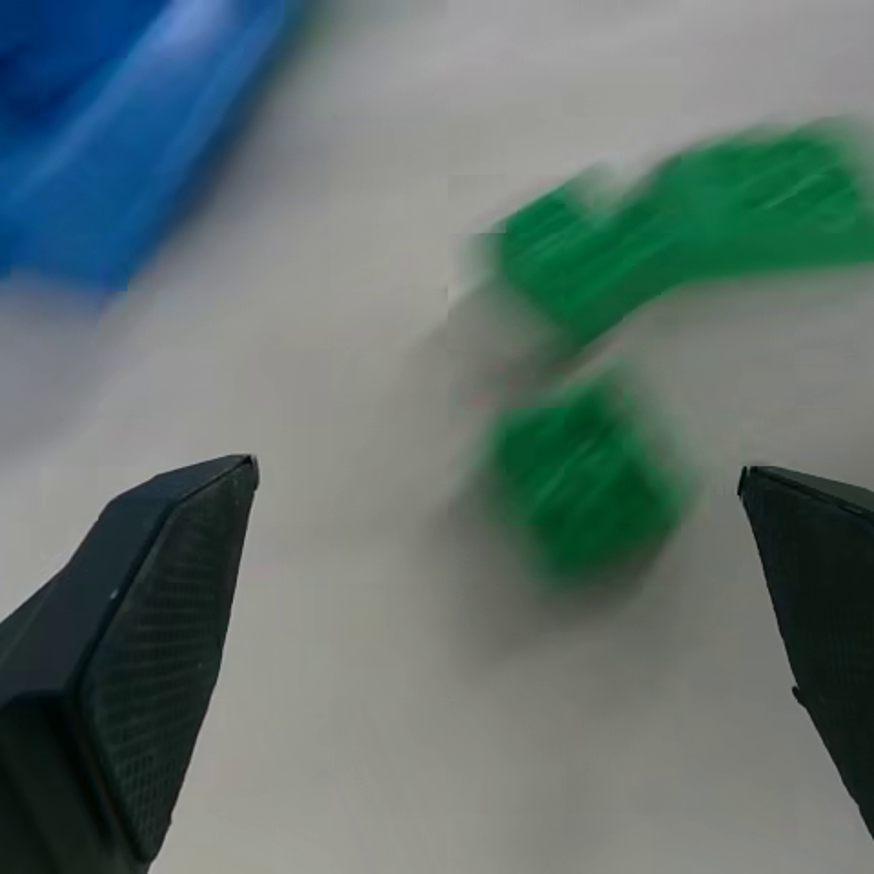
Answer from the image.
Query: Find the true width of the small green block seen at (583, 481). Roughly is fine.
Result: 0.03 m
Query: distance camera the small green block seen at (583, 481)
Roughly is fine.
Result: 0.15 m
